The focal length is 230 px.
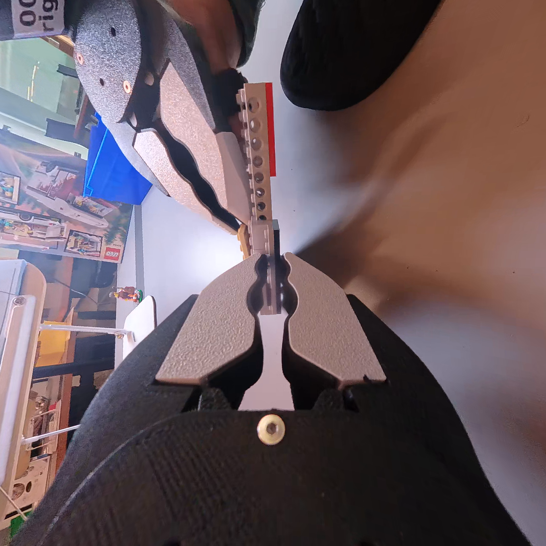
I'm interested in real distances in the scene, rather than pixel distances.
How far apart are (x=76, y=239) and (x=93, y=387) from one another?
1302 millimetres

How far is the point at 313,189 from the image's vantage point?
0.20m

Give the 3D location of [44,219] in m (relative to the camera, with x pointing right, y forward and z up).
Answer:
(-0.482, 0.482, 0.113)

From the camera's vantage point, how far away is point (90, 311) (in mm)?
1744

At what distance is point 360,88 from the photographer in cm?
16.8

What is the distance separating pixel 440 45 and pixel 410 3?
33mm

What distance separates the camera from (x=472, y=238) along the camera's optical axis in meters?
0.12

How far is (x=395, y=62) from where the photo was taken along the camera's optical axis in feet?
0.51

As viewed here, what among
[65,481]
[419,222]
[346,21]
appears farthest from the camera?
[346,21]

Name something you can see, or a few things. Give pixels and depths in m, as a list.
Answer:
- printed box (59, 206): 0.494 m

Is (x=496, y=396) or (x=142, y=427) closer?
(x=142, y=427)

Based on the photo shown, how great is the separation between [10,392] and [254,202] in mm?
368

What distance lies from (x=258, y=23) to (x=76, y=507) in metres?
0.43

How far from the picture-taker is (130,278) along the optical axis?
520mm

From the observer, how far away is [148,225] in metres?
0.48

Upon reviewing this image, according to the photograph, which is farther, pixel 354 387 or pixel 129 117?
pixel 129 117

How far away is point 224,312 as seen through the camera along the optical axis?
86 mm

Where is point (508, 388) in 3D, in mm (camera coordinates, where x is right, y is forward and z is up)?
(108, 105, -53)
